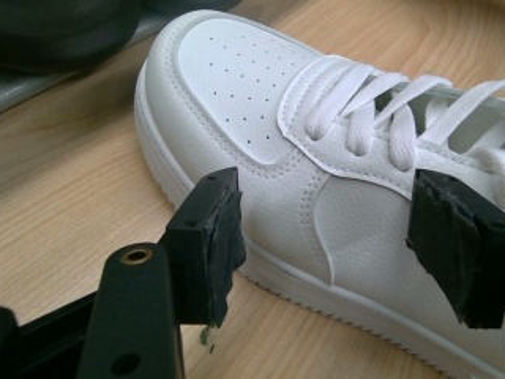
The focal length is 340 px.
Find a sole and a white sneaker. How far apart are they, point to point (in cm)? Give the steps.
Sole: at (330, 300), depth: about 14.5 cm
White sneaker: at (256, 105), depth: about 13.4 cm
Offset in the image plane: about 8.6 cm
Depth offset = 14.5 - 13.4 = 1.1 cm
Distance = sqrt(offset in the image plane^2 + depth offset^2) = sqrt(8.6^2 + 1.1^2) = 8.7 cm
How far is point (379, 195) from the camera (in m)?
0.119
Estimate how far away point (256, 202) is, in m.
0.131
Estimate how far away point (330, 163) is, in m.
0.122
